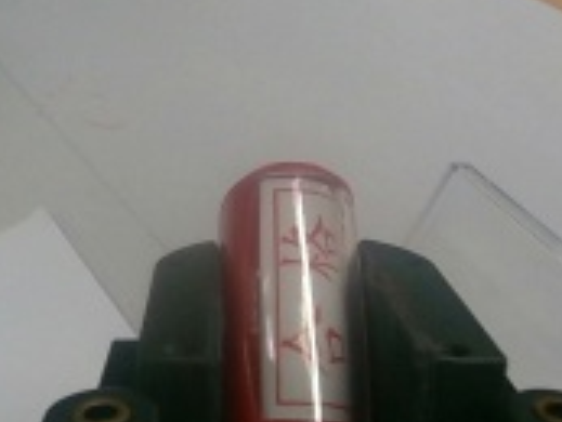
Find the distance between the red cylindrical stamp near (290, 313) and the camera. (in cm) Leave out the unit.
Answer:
8.9
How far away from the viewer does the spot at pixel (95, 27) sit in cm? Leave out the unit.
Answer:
40.2
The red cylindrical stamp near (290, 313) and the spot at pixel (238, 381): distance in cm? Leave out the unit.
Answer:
1.1
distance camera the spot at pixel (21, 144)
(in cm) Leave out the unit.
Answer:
32.7
